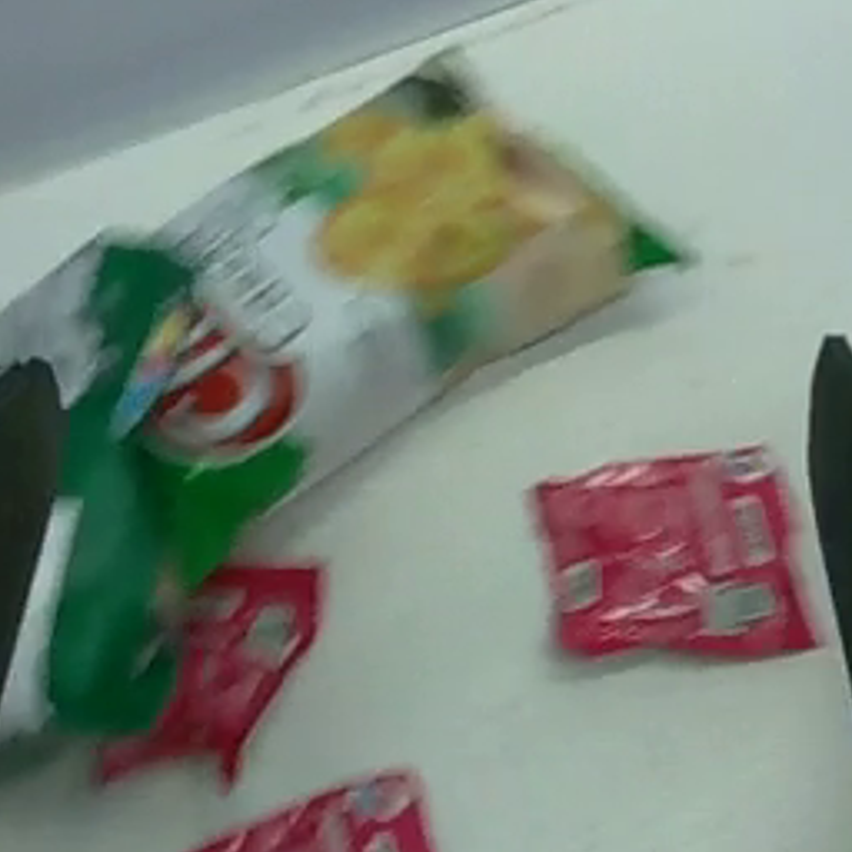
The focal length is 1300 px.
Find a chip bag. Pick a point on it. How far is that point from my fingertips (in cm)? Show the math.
Where the fingertips would meet: pixel (419, 448), depth ≈ 14.8 cm
Chip bag: pixel (414, 241), depth ≈ 52.8 cm
Forward = object depth - fingertip depth = 52.8 - 14.8 = 38.0 cm
Right of the fingertips ≈ -2.3 cm
Down from the fingertips ≈ -2.1 cm
Straight-line distance = √(forward² + right² + down²) = √(38.0² + (-2.3)² + (-2.1)²) = 38.1 cm
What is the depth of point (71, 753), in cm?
48.9
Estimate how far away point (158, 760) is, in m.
0.48
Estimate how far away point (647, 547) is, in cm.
52.4
